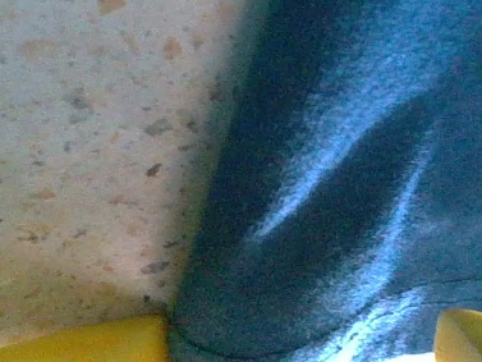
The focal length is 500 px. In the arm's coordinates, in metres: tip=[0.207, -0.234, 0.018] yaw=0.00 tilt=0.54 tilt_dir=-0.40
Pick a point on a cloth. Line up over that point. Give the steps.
Cloth: pixel (466, 128)
Where the gripper would land: (298, 333)
Error right in the image: about 0.036 m
Error up in the image: about 0.032 m
Image right, in the arm's axes = (cos(yaw), sin(yaw)) = (cos(0.00), sin(0.00)) = (1.000, 0.000)
Image up, in the arm's axes = (-sin(yaw), cos(yaw)) = (0.000, 1.000)
Move = error right * image right + error up * image up = 0.036 * (1.000, 0.000) + 0.032 * (0.000, 1.000) = (0.036, 0.032) m
Goal = tip + move = (0.207, -0.234) + (0.036, 0.032) = (0.243, -0.202) m
Distance to move = sqrt(0.036^2 + 0.032^2) = 0.048 m
Lined up to begin with (within 0.02 m)? 0.048 >= 0.02, so no
